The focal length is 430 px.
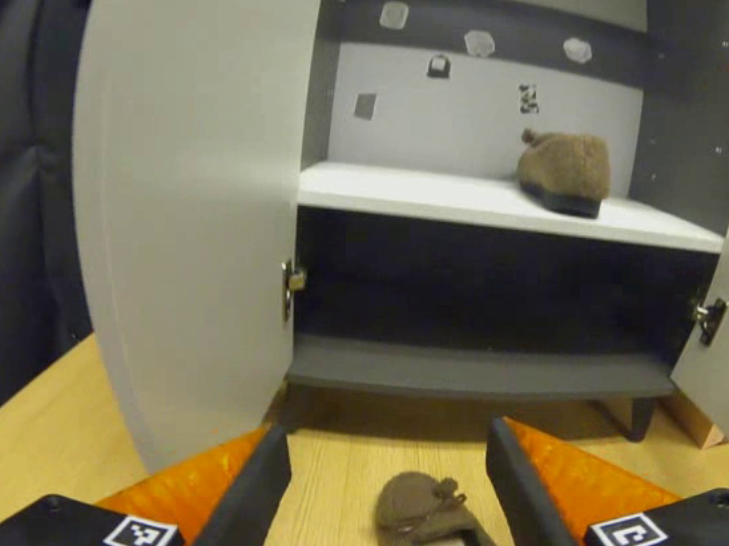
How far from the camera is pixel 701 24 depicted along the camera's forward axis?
321mm

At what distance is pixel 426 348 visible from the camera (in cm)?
47.9

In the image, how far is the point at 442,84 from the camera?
616mm

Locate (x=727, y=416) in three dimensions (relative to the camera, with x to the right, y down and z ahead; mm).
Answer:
(363, 180, 292)

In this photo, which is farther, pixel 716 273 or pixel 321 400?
pixel 321 400

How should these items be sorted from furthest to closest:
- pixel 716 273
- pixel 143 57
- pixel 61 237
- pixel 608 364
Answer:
pixel 61 237 → pixel 608 364 → pixel 716 273 → pixel 143 57

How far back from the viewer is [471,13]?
559mm

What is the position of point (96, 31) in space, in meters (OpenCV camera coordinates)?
(-0.087, -0.084, 0.093)

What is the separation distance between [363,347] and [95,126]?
0.402 meters

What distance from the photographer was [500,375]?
433 millimetres

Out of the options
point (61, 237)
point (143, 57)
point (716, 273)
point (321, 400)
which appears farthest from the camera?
point (61, 237)

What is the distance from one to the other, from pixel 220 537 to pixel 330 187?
1.150 feet

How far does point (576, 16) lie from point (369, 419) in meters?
0.784

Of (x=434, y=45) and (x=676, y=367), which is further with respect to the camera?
(x=434, y=45)

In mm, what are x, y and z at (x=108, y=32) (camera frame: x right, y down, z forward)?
(-84, -84, 96)

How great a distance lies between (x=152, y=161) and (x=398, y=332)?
404mm

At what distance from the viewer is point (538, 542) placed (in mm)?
79

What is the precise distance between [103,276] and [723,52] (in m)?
0.617

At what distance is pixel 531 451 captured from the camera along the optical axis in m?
0.120

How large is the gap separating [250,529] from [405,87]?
2.235 feet

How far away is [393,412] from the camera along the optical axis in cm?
54.2

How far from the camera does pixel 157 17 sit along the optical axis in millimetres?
116

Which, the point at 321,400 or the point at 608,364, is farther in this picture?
the point at 321,400
